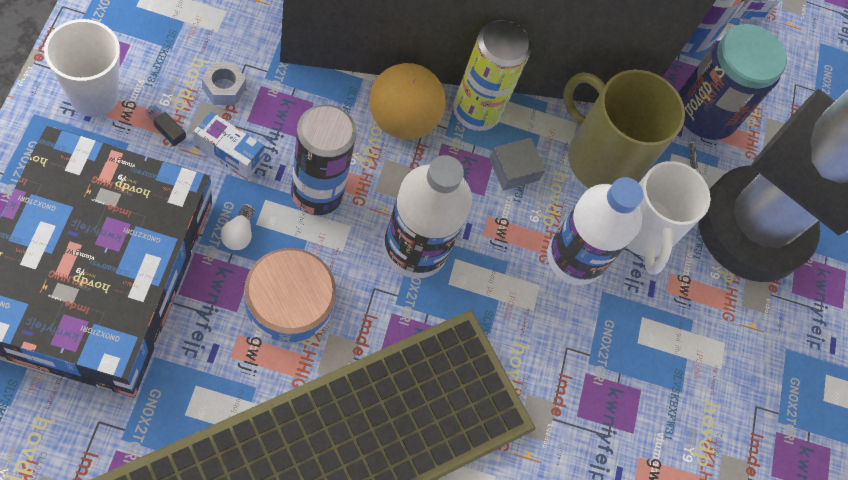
The distance from the bottle located at [427, 217] to the point at [501, 112] is 0.218 m.
Comparing the mug located at [634, 115] with the point at [217, 457], the nearer to the camera is the point at [217, 457].
The distance from the camera to the can located at [491, 74] is 0.980 m.
Along the camera's viewing axis, the bottle located at [427, 217] is 0.890 m out.
The range from the camera to the point at [749, 147] is 1.132 m.
The direct distance between the point at [499, 347] and the mug located at [634, 115] works out to 0.293 m.
